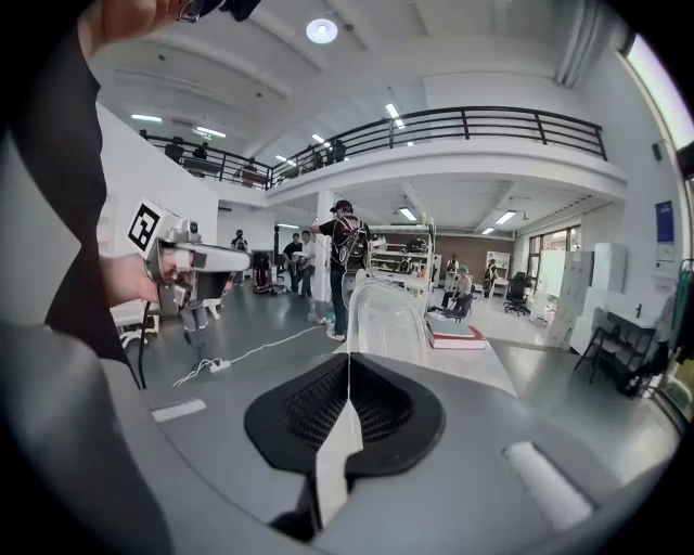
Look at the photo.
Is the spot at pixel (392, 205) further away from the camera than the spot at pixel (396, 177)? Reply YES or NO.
YES
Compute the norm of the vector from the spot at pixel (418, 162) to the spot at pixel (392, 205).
2.41 m
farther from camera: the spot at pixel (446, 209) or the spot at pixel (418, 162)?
the spot at pixel (446, 209)
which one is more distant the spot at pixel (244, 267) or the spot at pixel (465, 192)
the spot at pixel (465, 192)
